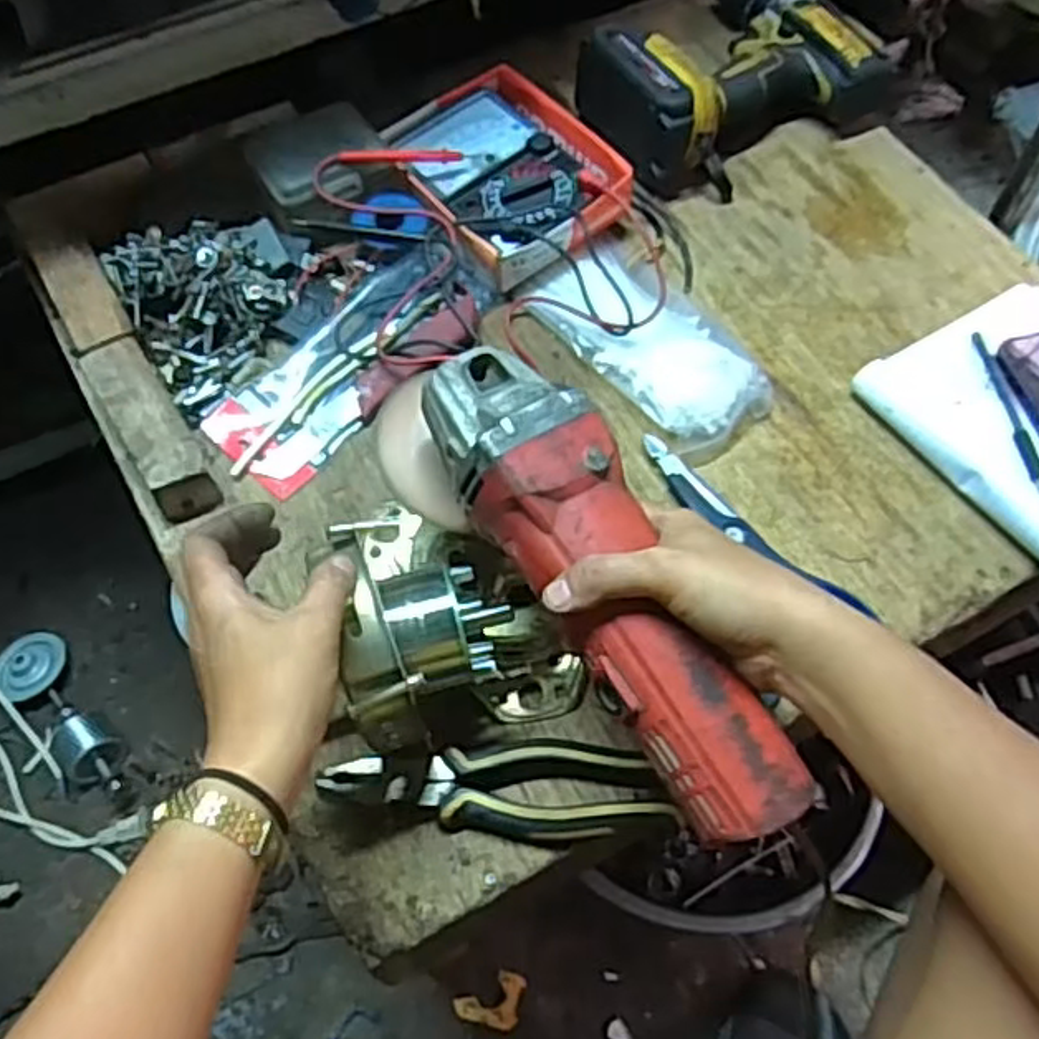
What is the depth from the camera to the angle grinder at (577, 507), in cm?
46.1
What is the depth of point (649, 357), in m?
0.67
